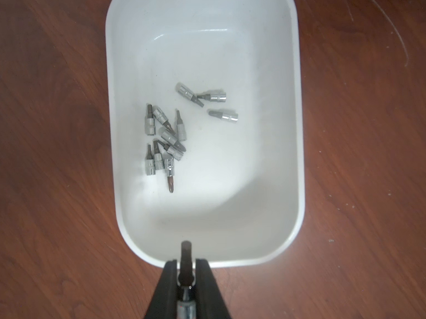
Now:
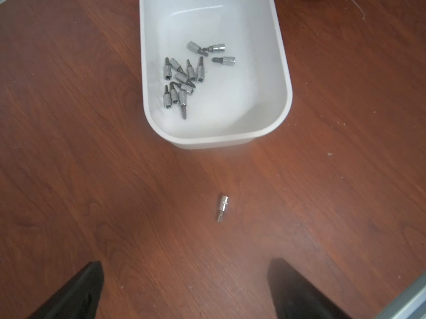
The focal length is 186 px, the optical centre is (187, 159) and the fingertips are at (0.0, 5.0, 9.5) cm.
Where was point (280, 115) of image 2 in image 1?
[289, 235]
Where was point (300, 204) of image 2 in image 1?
[290, 292]
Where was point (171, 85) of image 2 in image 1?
[155, 146]
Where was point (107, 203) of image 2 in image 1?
[82, 282]
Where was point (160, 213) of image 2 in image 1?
[142, 295]
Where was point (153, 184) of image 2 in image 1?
[133, 264]
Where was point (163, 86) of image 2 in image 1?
[145, 145]
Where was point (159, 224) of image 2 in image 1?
[141, 306]
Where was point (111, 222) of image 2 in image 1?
[88, 302]
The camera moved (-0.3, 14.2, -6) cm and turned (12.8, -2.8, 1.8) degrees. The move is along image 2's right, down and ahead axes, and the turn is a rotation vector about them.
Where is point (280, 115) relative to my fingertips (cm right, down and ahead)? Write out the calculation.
Match in image 1: (289, 235)
Lens distortion: small
Corrected for the turn = (289, 235) rotated by (-12.8, 2.8, -1.8) degrees = (319, 289)
Disparity in y = 289 - 115 = 174 px
Pixels from centre = 289 - 159 = 130 px
Depth = (focal length · move down - pixels from centre · move ahead) / disparity = (186 · 14.2 - 130 · (-6)) / 174 = (2641.2 - (-780)) / 174 = 3421.2 / 174 = 19.7 cm
Right of the camera ≈ 9.8 cm
Down from the camera ≈ -4.3 cm
Offset = (right, down, depth) - fingertips = (9.8, -4.3, 19.7) - (0.0, 5.0, 9.5) = (9.8, -9.3, 10.2) cm
Would the fingertips close on that exact spot? no
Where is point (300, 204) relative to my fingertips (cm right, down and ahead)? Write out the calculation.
Match in image 1: (290, 292)
Lens distortion: small
Corrected for the turn = (290, 292) rotated by (-12.8, 2.8, -1.8) degrees = (334, 370)
Disparity in y = 370 - 204 = 166 px
Pixels from centre = 370 - 159 = 211 px
Depth = (focal length · move down - pixels from centre · move ahead) / disparity = (186 · 14.2 - 211 · (-6)) / 166 = (2641.2 - (-1266)) / 166 = 3907.2 / 166 = 23.5 cm
Right of the camera ≈ 14.2 cm
Down from the camera ≈ 5.3 cm
Offset = (right, down, depth) - fingertips = (14.2, 5.3, 23.5) - (0.0, 5.0, 9.5) = (14.2, 0.3, 14.0) cm
Would the fingertips close on that exact spot? no
